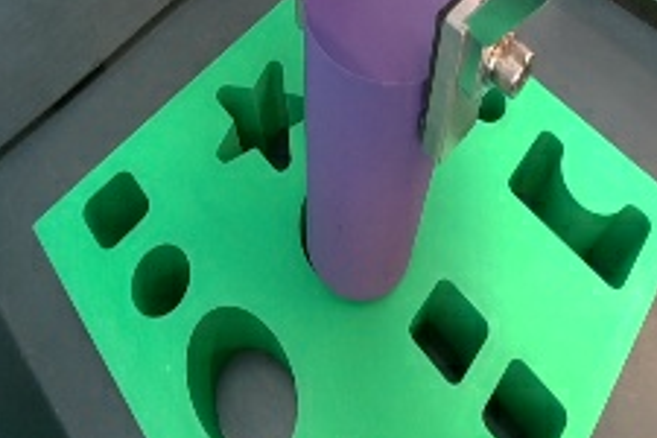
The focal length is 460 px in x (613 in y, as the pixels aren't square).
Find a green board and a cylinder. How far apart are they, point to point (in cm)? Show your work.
Green board: at (474, 392), depth ≈ 18.8 cm
Cylinder: at (372, 10), depth ≈ 13.8 cm
Difference across the image ≈ 11.5 cm
Depth difference = 18.8 - 13.8 = 5.0 cm
Total distance = sqrt(difference across the image^2 + depth difference^2) = sqrt(11.5^2 + 5.0^2) = 12.5 cm
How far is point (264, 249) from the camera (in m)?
0.214
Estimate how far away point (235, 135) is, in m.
0.250
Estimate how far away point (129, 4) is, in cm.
32.8
